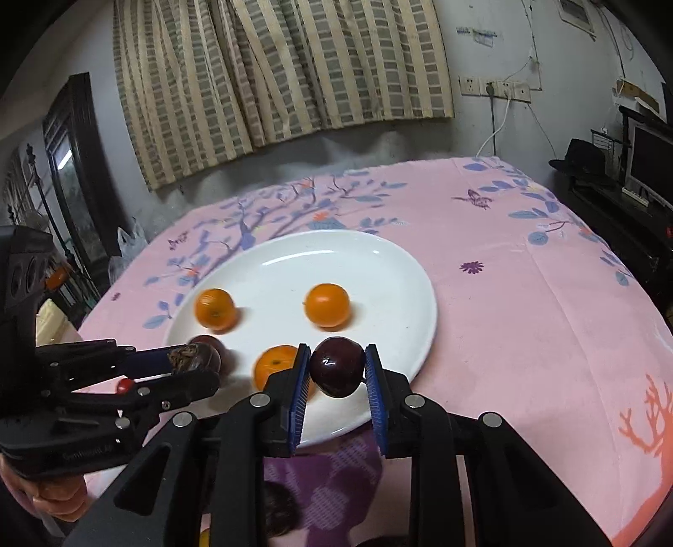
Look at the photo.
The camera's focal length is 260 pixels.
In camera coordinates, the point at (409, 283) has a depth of 23 centimetres.
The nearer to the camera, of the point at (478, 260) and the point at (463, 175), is the point at (478, 260).
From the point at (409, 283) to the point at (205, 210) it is 63 centimetres.
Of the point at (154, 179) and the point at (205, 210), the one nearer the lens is the point at (205, 210).
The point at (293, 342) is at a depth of 22 centimetres.
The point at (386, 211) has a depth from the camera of 39 centimetres.
